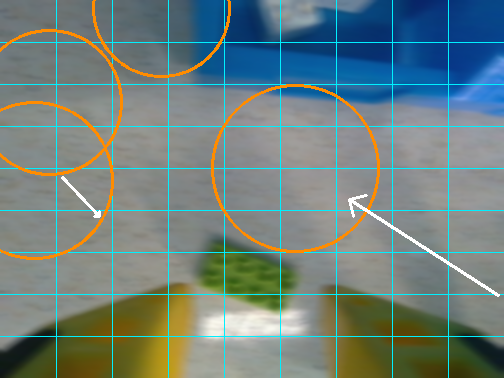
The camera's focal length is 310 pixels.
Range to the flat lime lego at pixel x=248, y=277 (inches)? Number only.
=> 8.2
